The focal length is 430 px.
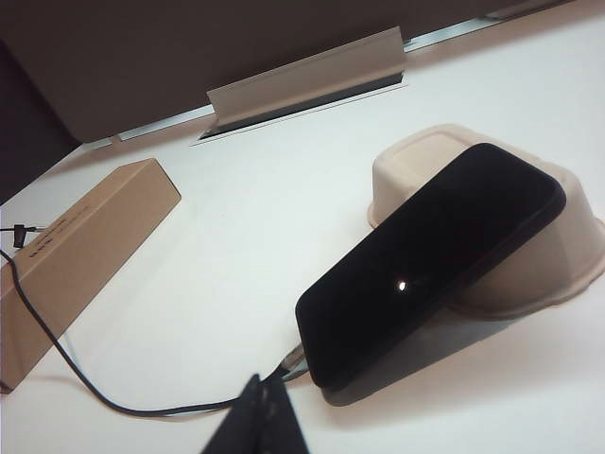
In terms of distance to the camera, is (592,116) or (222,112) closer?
(592,116)

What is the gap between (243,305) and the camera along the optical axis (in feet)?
1.148

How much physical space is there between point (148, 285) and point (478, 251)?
332mm

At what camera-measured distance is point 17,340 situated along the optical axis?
1.258ft

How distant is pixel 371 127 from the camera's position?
1.769ft

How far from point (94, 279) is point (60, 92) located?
69.1 cm

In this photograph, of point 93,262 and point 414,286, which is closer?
point 414,286

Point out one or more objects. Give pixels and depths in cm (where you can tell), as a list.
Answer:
- black phone [435,255]: 23.1 cm
- black charging cable [113,404]
- cream moulded tray [424,155]: 33.0 cm
- long brown cardboard box [75,255]: 44.1 cm

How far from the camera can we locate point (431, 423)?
217 millimetres

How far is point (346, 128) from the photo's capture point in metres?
0.566

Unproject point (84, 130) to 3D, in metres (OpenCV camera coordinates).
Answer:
(-0.527, -0.223, 1.021)

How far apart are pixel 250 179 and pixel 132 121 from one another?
545 mm

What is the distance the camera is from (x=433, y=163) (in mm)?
316

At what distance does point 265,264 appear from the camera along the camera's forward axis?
386mm

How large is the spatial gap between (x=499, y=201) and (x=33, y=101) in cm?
117.9

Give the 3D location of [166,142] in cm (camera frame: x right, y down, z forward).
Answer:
(-28.0, -16.5, 85.4)

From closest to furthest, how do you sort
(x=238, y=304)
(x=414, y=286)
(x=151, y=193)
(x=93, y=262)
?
(x=414, y=286)
(x=238, y=304)
(x=93, y=262)
(x=151, y=193)

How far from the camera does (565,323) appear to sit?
0.234 metres
